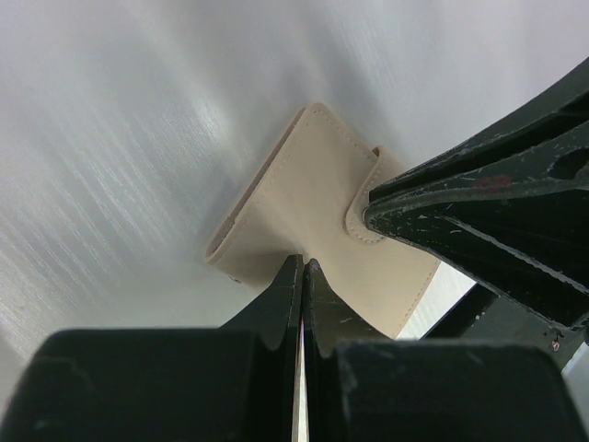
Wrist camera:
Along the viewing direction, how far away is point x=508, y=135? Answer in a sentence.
From the look of it, point x=508, y=135 is 110mm from the camera.
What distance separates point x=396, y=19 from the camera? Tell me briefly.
The z-distance from the camera to point x=396, y=19 is 169mm.
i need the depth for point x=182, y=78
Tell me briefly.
From the lens, point x=182, y=78 is about 130mm away.
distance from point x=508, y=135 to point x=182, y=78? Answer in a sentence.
In the real scene, point x=508, y=135 and point x=182, y=78 are separated by 112mm, point to point.
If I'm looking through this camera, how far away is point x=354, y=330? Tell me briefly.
In this image, the depth of point x=354, y=330 is roughly 79mm.
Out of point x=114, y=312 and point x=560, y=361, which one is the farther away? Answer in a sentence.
As for point x=114, y=312 and point x=560, y=361, the farther away is point x=560, y=361.
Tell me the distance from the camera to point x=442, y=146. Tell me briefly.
The depth of point x=442, y=146 is 196mm.
